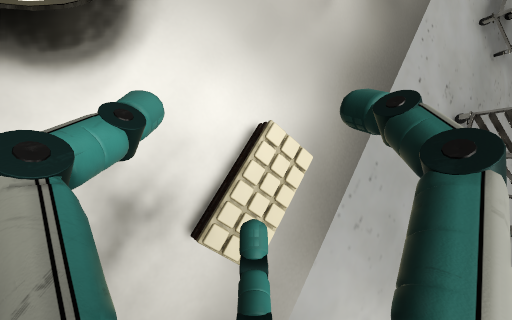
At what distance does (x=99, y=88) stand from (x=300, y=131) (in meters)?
0.23

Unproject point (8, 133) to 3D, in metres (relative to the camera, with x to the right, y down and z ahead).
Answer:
(-0.064, -0.007, 0.067)

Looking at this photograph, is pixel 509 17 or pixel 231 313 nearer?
pixel 231 313

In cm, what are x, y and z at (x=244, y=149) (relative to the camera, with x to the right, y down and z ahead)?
(-1.3, -1.2, 29.5)

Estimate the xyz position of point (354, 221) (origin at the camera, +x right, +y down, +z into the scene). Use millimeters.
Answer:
(628, 392, 1635)

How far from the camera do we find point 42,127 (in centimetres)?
21.0

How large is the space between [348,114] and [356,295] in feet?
6.06

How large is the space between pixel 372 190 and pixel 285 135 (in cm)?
163.4

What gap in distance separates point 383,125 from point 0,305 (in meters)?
0.12

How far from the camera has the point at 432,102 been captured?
6.968 ft

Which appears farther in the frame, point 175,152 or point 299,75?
point 299,75

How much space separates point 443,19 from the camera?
2243 mm

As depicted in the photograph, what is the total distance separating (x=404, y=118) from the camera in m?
0.09

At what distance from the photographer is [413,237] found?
0.197 ft

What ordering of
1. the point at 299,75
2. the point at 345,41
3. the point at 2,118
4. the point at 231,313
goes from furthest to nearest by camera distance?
the point at 345,41
the point at 299,75
the point at 231,313
the point at 2,118

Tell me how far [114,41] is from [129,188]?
137 mm

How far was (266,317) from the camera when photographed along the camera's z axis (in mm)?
131

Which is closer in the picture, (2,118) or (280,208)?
(2,118)

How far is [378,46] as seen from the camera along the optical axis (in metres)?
0.43

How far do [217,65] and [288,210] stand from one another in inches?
7.67

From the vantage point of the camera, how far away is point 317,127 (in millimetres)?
357

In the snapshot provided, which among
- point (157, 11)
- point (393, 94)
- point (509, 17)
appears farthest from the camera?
point (509, 17)

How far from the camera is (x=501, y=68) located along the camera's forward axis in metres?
2.84
